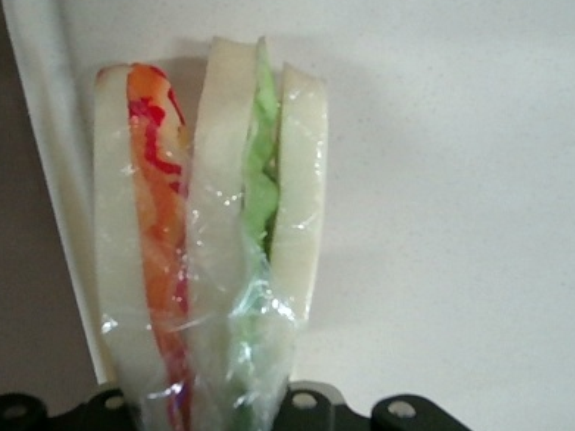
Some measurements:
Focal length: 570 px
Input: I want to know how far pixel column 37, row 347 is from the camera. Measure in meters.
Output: 0.191 metres.
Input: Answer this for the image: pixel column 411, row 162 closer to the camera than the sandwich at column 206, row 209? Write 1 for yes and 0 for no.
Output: 0
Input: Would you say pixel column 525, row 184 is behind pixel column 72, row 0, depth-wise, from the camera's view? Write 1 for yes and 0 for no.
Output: 1
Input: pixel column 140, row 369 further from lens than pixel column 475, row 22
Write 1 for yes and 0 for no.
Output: 0
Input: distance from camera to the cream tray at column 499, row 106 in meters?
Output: 0.174 metres.
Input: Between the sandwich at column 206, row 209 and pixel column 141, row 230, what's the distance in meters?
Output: 0.014 metres.
